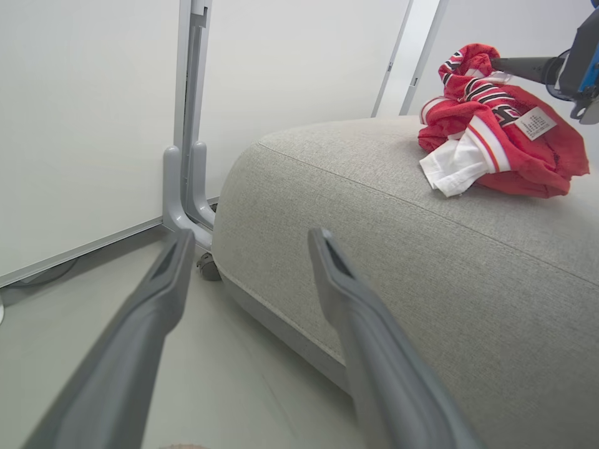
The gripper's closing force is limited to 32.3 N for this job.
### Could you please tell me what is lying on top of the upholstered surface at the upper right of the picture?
It is a crumpled garment with striped trim.

### Measure the spot at pixel 262,81 to the seat at 454,280, straight line. Reply in plain English.
Going straight from the spot at pixel 262,81 to the seat at 454,280 covers 665 mm.

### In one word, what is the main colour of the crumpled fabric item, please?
Red

### Q: distance between the spot at pixel 411,55 and the grey post at 186,124? Reply in plain English.
The distance of the spot at pixel 411,55 from the grey post at 186,124 is about 1082 mm.

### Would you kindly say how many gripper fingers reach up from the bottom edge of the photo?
Two fingers

### How far into the scene is the seat at 454,280, counting from the camera? Reply in plain English.
The distance between the lens and the seat at 454,280 is 305 mm.

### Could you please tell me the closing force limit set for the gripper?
32.3 N

### What's the camera depth reading for the spot at pixel 380,33? Reply in plain English.
Looking through the camera, the spot at pixel 380,33 is about 1161 mm away.

